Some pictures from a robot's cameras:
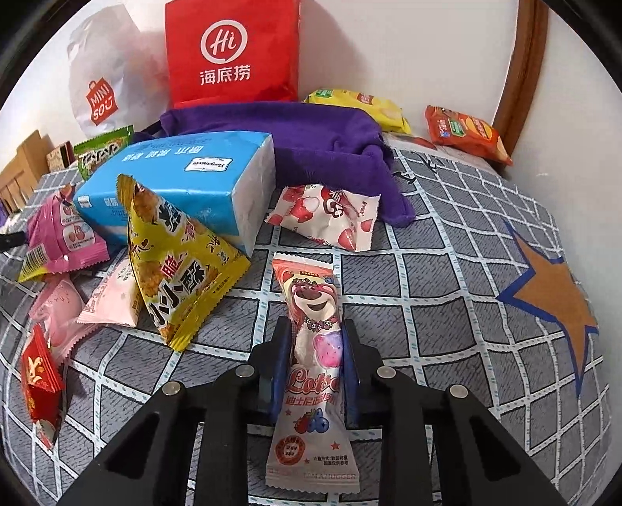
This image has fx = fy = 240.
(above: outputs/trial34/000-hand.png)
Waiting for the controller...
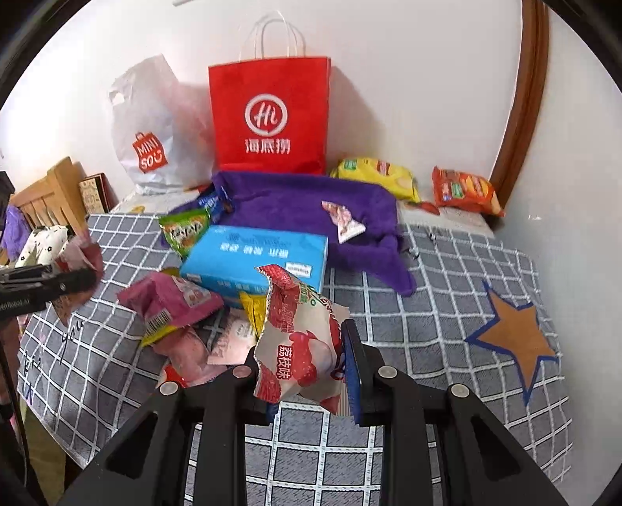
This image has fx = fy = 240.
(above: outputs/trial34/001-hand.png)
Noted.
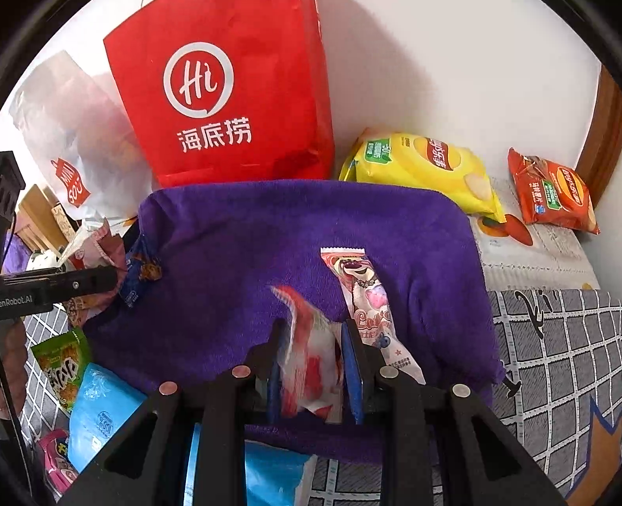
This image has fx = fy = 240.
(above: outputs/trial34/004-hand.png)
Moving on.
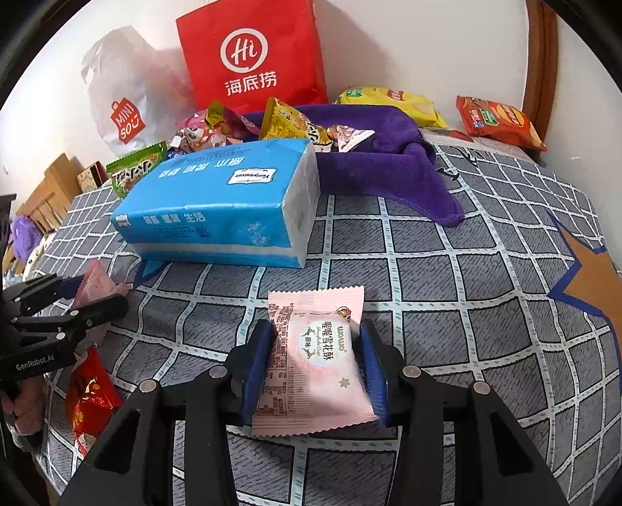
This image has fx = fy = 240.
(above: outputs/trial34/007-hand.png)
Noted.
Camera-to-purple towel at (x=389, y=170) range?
17.5 cm
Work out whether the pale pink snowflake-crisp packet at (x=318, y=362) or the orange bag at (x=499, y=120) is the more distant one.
The orange bag
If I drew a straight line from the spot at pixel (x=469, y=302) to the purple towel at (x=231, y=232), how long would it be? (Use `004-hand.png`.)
21.6 cm
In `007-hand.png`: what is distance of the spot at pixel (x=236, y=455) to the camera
7.7 cm
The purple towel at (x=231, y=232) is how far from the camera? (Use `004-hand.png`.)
23.4 cm
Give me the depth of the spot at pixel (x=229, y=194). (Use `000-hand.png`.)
11.5 cm
